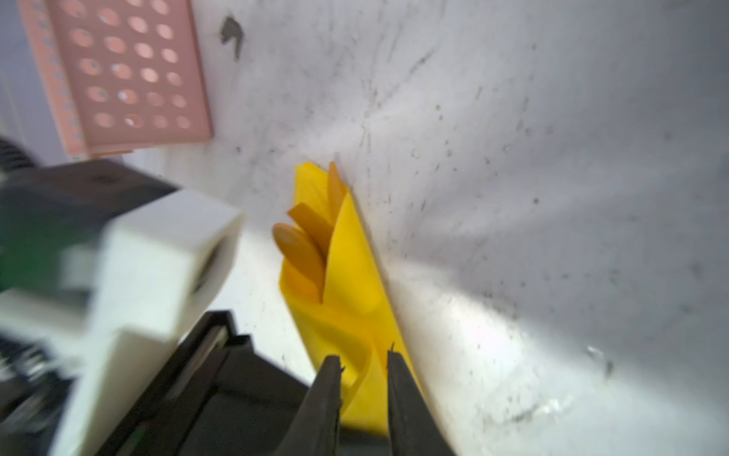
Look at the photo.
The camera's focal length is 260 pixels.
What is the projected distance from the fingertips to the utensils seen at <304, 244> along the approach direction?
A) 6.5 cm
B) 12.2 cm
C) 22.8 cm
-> A) 6.5 cm
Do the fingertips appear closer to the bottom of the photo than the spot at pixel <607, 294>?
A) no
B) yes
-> B) yes
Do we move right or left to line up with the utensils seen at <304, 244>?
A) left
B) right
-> A) left
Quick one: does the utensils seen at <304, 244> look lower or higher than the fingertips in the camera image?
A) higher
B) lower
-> A) higher
